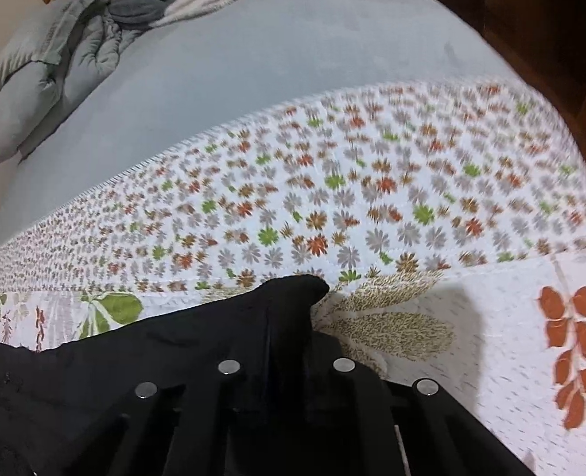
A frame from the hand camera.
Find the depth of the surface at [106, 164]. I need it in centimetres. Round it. 34 cm
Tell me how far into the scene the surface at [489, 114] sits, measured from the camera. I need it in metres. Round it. 0.17 m
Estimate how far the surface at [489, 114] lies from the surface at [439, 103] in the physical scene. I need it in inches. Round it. 2 in
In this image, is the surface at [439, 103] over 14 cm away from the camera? yep
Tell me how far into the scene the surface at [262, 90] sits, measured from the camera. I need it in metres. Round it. 0.27 m
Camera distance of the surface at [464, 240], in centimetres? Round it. 14 cm
